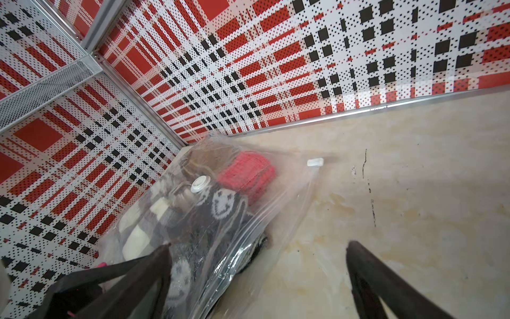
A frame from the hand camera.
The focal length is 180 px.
fingertips to the round white valve cap at (202,181): 399 mm
